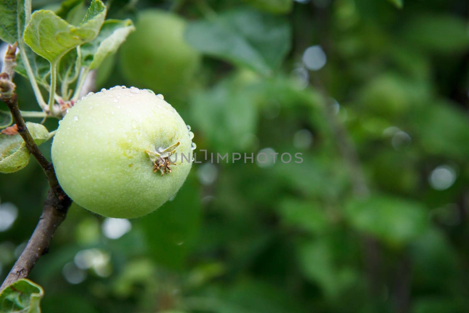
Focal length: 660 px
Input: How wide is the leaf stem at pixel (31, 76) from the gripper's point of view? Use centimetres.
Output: Around 0.2 centimetres
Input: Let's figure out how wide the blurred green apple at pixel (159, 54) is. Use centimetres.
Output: Around 5.4 centimetres
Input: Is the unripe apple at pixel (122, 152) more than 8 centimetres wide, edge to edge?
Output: No
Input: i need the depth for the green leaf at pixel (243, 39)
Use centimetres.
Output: Around 37.4 centimetres
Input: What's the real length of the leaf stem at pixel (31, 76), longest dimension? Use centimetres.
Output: Around 2.9 centimetres
